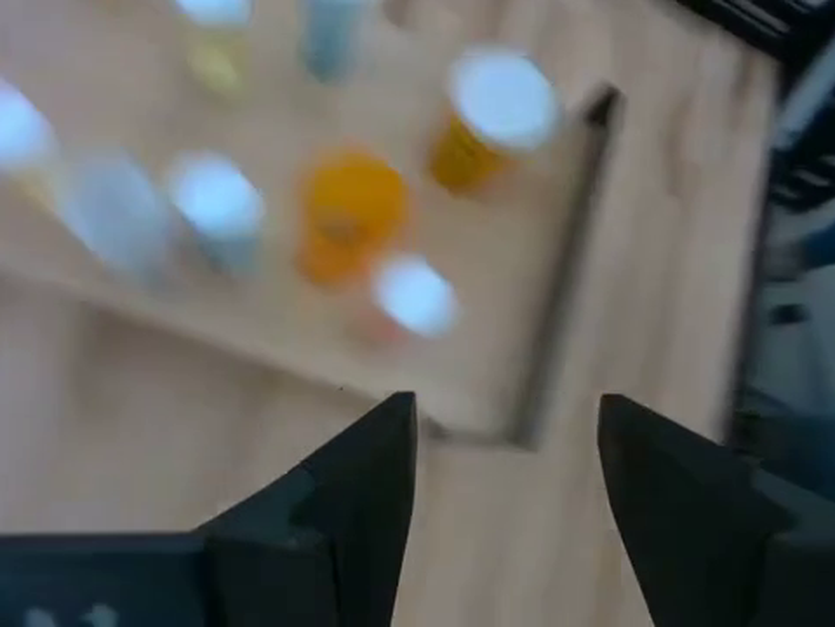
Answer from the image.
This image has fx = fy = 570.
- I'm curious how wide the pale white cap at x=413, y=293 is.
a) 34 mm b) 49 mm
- a
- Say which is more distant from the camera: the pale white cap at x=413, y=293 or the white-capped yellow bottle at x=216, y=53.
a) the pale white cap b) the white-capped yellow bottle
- b
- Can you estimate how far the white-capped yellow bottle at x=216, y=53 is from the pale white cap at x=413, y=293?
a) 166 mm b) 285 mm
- a
